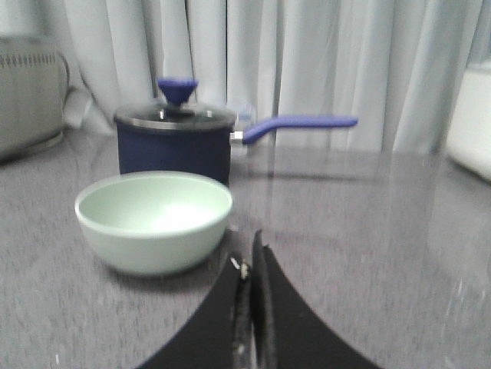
1. depth of the saucepan at (174, 134)
Give it in centimetres.
Roughly 46.0 cm from the viewpoint.
2. The round pale mint-green bowl at (150, 223) on the left side of the tool? Write 1 for yes and 0 for no.
1
3. In order to align with the saucepan at (174, 134), should the arm translate left or right?
That's left.
